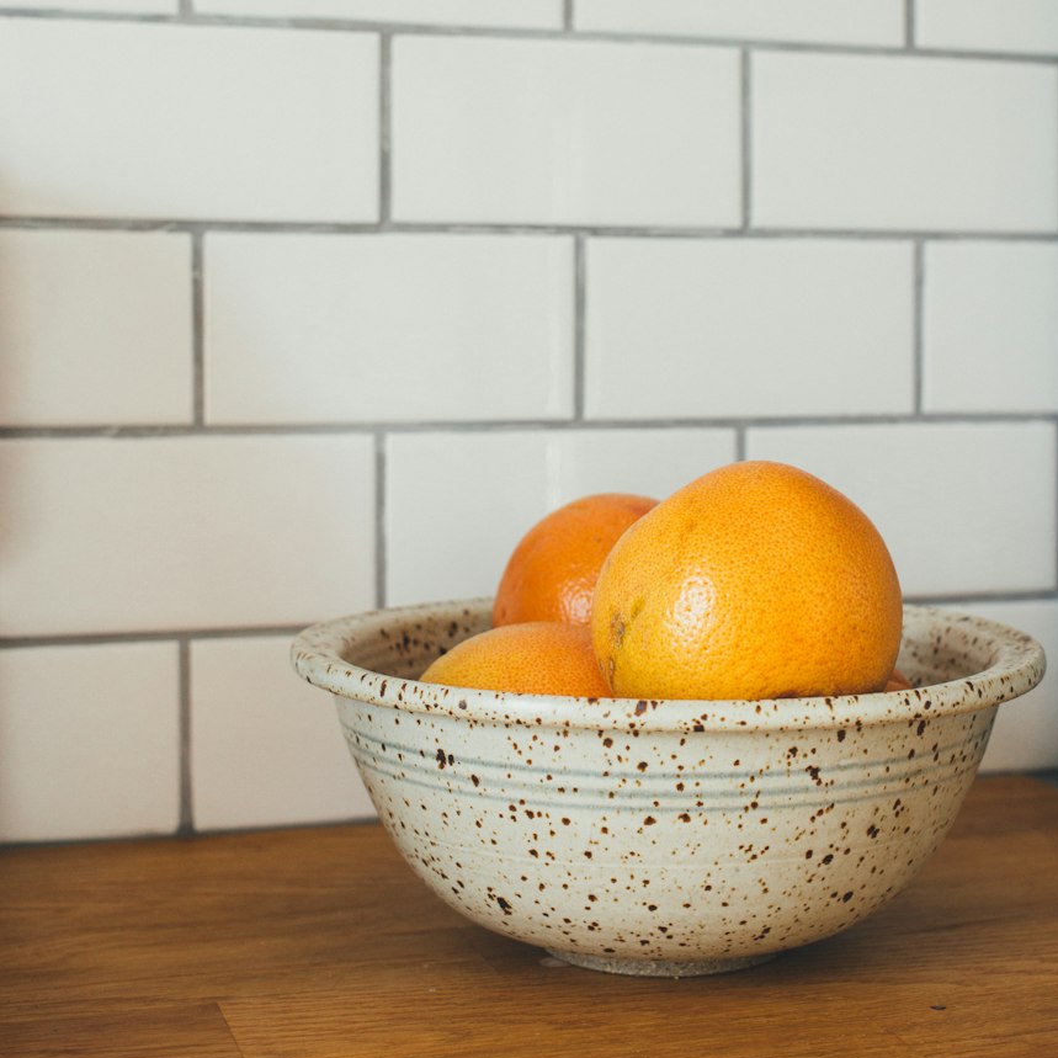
Measured in 3D, the distance from the surface at (976, 113) to the surface at (574, 440) is 0.241 meters.
Measured in 3D, the distance from the bowl rim @ (669, 713) to the large orange @ (748, 591) is 0.048 meters.
Measured in 3D, the distance from the surface at (500, 485) to the white speckled bowl @ (663, 791) is 0.307 meters.
The z-distance from the camera to the surface at (574, 440) is 1.090 meters.
